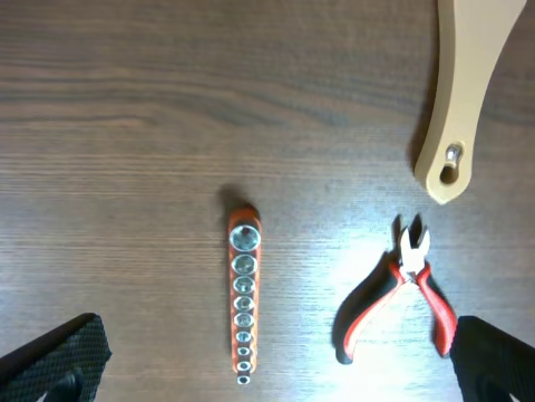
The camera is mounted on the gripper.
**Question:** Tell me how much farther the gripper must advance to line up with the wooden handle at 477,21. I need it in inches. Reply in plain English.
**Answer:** Ignoring sideways offset, the wooden handle at 477,21 is ahead of the fingertips along the tool axis by 4.3 in.

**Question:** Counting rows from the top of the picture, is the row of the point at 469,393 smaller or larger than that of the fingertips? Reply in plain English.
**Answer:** The row number is larger for the point at 469,393.

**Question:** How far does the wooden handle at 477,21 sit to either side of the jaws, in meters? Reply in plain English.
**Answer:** The off-center distance of the wooden handle at 477,21 from the gripper centerline is 0.091 m to the right.

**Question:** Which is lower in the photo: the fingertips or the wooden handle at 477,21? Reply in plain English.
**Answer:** The fingertips are lower in the photo.

